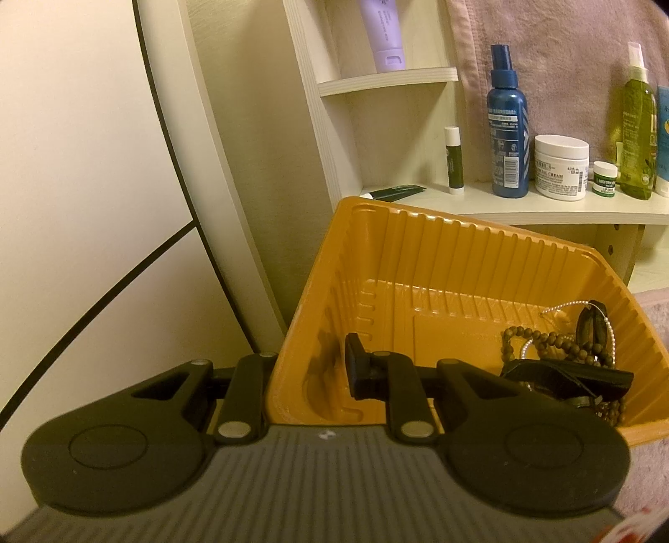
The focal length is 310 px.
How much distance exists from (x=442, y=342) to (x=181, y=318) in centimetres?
31.7

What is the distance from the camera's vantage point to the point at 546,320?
233mm

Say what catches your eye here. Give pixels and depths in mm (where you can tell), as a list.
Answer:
- lilac tube (382, 33): 219 mm
- orange tray (417, 258): 258 mm
- brown wooden bead bracelet (556, 340)
- white pearl strand (572, 303)
- black strap (585, 375)

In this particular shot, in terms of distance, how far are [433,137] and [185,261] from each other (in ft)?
1.131

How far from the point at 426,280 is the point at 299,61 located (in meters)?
0.221

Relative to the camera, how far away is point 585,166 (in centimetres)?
21.6

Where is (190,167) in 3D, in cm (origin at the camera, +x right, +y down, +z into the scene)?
(-17.7, -13.2, 37.2)

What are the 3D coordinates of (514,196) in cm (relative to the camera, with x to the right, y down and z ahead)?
(19.1, -7.1, 26.7)

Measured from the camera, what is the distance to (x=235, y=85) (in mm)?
338

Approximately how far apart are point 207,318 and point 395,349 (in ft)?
1.022

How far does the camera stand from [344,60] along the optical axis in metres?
0.295

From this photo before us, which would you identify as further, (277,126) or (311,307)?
(277,126)

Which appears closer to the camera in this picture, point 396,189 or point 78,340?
point 78,340

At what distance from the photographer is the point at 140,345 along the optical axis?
30.6cm

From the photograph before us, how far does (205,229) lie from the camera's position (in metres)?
0.424

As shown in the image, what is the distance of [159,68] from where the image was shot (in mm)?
299

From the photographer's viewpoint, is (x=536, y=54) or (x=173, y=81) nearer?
(x=536, y=54)

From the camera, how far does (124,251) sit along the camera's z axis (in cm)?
29.2
